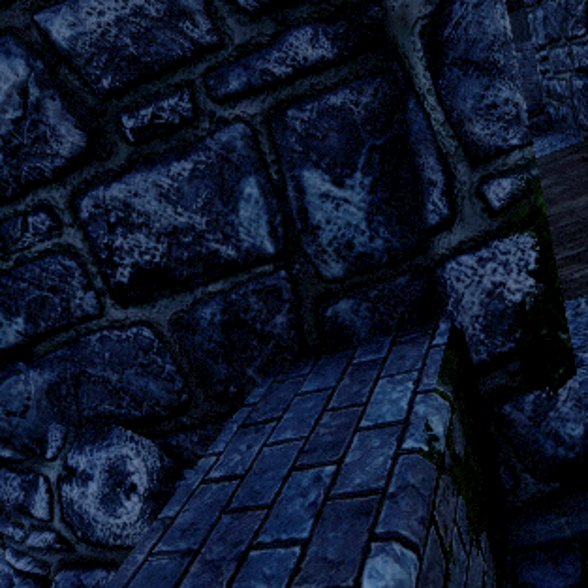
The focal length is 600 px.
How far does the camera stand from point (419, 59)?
2.34m

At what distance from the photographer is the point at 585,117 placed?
9961 millimetres

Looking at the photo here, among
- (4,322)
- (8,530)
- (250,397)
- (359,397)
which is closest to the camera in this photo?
(359,397)

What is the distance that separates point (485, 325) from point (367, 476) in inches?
43.3

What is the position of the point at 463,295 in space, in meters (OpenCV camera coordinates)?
(0.72, 0.02, 2.57)

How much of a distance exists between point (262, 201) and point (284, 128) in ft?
1.01

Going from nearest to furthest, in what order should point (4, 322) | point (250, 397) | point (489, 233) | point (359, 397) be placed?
point (359, 397)
point (489, 233)
point (250, 397)
point (4, 322)

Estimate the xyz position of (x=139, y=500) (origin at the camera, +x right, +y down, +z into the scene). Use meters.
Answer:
(-0.79, 1.07, 2.98)

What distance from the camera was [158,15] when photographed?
2563 millimetres

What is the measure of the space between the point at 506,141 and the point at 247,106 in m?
1.04

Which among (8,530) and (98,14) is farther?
(8,530)

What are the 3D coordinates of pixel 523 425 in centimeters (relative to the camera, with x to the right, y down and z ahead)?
(108, 62, 272)

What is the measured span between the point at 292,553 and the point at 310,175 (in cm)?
164

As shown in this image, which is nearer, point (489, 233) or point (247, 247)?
point (489, 233)

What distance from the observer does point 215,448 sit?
2360mm

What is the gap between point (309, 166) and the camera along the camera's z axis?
8.78 feet

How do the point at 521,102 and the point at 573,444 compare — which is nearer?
the point at 521,102

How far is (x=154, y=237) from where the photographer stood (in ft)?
9.24

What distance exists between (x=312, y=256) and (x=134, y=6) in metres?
1.17

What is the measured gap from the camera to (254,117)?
2.64 meters

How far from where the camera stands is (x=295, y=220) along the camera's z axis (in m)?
2.74

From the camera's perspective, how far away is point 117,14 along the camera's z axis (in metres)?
2.57

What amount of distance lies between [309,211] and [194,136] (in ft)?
1.85
